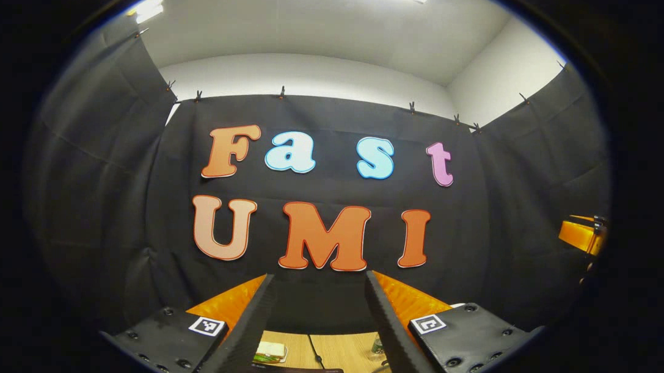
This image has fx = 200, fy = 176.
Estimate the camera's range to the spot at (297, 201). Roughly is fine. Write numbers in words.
seventy-nine centimetres
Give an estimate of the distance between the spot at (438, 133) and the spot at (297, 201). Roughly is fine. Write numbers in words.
ninety-eight centimetres
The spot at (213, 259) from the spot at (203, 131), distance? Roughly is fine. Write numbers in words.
seventy-five centimetres
